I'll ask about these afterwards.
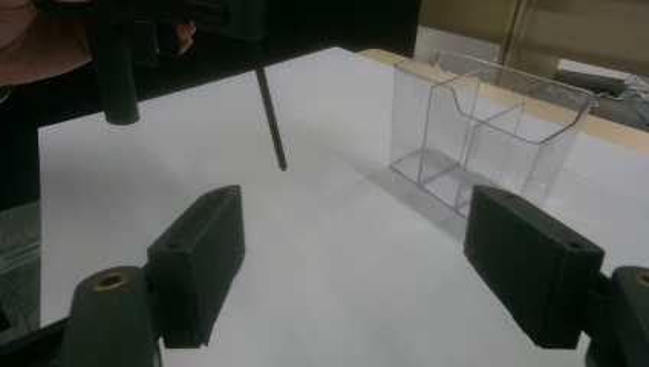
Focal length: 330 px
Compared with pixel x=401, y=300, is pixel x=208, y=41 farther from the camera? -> yes
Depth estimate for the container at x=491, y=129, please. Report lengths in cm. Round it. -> I'd estimate 22 centimeters.
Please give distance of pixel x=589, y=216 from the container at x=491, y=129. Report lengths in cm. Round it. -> 13 centimeters
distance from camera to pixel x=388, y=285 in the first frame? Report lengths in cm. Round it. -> Its depth is about 23 centimeters.
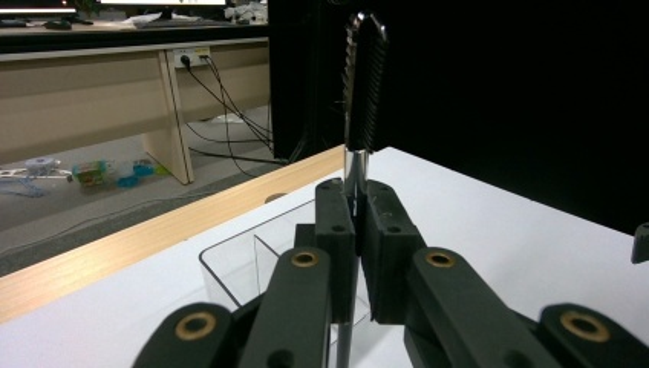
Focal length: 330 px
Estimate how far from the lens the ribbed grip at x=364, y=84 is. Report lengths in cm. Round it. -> Roughly 8 centimeters from the viewpoint.
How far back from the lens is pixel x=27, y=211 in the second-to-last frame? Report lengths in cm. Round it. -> The depth is 131 centimeters.
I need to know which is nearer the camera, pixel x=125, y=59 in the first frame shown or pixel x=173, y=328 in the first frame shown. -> Pixel x=173, y=328 in the first frame shown, by the look of it.
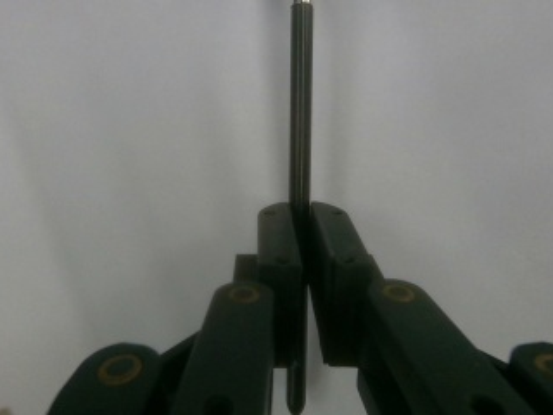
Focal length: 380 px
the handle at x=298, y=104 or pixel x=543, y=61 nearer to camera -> The handle at x=298, y=104 is nearer the lens.
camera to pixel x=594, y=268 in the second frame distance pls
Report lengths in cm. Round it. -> Roughly 31 centimeters.
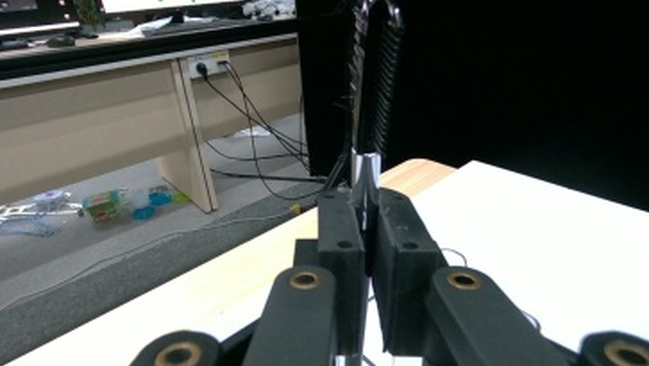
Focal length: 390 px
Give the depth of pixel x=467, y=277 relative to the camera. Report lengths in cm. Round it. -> Depth: 7 centimeters.
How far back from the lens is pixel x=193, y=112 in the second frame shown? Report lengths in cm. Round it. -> The camera is 155 centimeters from pixel x=193, y=112 in the second frame shown.
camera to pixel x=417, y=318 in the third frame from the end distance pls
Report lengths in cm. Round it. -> Maybe 7 centimeters.
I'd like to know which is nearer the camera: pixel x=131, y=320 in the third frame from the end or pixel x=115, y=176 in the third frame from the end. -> The closer one is pixel x=131, y=320 in the third frame from the end.
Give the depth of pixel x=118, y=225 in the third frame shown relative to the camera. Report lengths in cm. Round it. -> Looks like 13 centimeters.
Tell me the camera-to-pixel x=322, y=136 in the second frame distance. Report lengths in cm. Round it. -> 154 centimeters from the camera.
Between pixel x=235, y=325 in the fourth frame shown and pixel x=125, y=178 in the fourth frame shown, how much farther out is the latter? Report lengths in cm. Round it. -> Pixel x=125, y=178 in the fourth frame shown is 179 centimeters farther back.
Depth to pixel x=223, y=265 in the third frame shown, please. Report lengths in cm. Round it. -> Its depth is about 13 centimeters.
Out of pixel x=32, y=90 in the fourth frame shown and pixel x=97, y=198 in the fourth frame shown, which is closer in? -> Going with pixel x=32, y=90 in the fourth frame shown.
